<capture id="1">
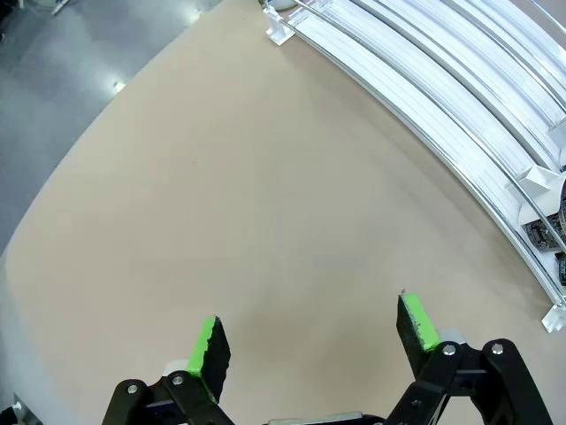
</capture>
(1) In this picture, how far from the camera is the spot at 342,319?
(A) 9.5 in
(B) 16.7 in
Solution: (A) 9.5 in
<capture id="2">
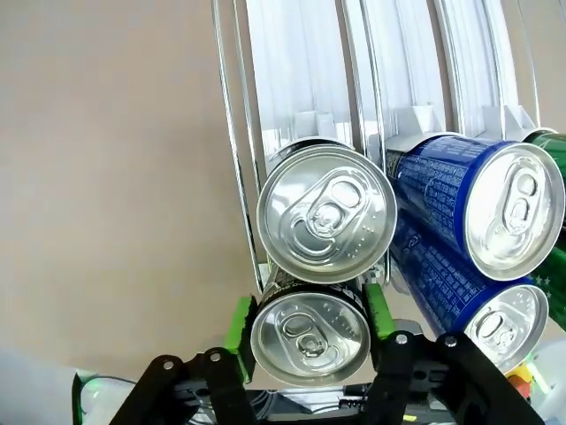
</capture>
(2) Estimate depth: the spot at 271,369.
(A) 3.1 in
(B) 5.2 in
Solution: (B) 5.2 in
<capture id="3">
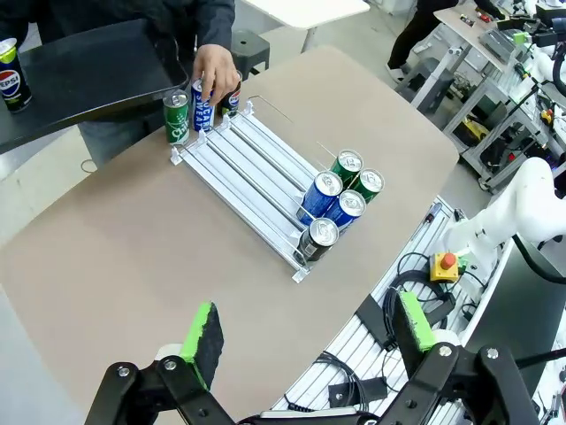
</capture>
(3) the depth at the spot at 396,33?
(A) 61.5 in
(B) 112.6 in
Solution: (B) 112.6 in
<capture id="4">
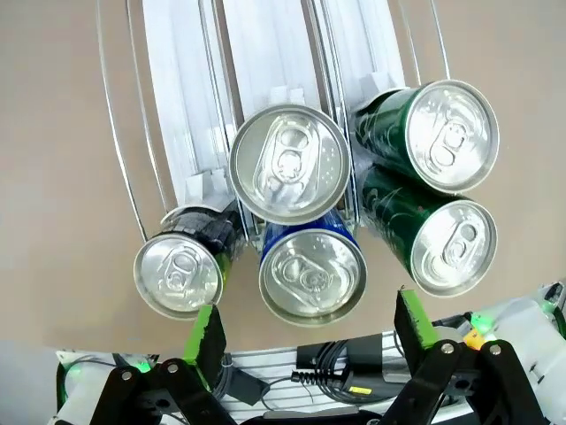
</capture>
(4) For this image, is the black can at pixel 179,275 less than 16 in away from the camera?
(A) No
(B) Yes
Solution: (B) Yes
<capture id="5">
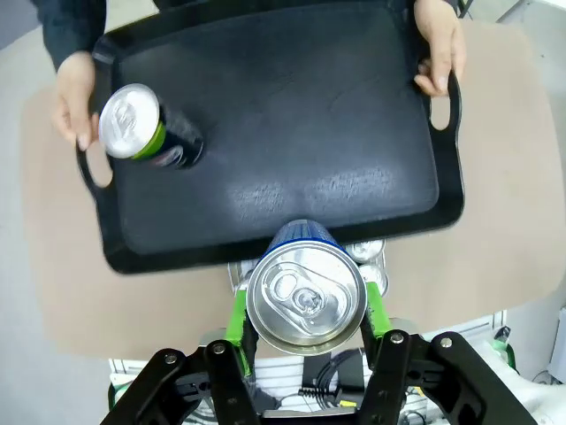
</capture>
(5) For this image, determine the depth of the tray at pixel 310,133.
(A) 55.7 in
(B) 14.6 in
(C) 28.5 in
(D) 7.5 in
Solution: (B) 14.6 in
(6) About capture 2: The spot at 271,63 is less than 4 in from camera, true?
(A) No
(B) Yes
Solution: (A) No
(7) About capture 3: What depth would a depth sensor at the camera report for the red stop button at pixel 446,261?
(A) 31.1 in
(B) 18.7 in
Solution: (A) 31.1 in
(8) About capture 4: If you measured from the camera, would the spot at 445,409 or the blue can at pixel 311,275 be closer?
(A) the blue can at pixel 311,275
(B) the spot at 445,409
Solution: (A) the blue can at pixel 311,275
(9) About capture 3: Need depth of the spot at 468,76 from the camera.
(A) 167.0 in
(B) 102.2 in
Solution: (B) 102.2 in
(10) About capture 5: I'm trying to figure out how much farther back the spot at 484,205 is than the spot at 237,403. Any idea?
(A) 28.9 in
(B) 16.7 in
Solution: (B) 16.7 in
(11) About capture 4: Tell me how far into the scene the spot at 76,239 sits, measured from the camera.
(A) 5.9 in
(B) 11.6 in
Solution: (B) 11.6 in
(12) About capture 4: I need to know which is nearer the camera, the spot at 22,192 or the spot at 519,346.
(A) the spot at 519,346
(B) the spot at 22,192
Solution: (B) the spot at 22,192
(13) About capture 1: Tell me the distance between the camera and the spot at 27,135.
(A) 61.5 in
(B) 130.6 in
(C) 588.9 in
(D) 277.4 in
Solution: (A) 61.5 in
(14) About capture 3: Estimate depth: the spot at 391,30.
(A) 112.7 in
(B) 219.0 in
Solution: (A) 112.7 in
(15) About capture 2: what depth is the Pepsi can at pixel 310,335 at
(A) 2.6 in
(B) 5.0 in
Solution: (B) 5.0 in
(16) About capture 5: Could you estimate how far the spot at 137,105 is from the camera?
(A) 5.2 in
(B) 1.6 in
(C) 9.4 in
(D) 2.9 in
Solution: (C) 9.4 in
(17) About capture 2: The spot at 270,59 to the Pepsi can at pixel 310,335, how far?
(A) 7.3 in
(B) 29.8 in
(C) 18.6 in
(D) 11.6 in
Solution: (A) 7.3 in
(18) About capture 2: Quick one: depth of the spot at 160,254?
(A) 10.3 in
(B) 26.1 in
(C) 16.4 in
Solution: (A) 10.3 in
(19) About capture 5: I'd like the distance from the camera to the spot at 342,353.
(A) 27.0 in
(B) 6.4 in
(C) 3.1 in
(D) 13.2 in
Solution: (A) 27.0 in
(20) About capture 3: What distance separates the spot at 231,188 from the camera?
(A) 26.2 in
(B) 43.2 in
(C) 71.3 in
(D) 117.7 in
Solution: (A) 26.2 in
